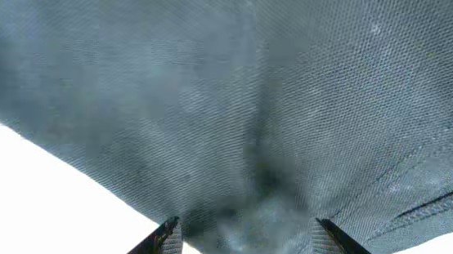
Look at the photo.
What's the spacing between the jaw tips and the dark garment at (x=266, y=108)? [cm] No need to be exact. 4 centimeters
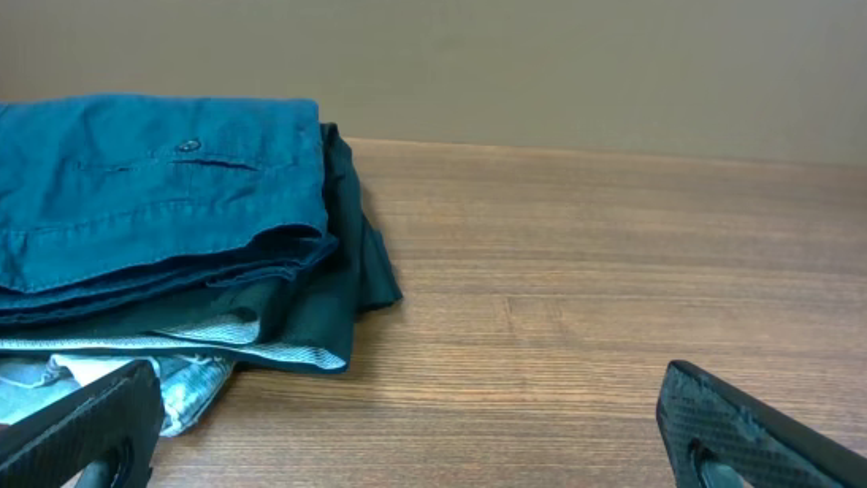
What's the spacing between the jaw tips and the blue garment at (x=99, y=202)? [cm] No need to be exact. 28 centimeters
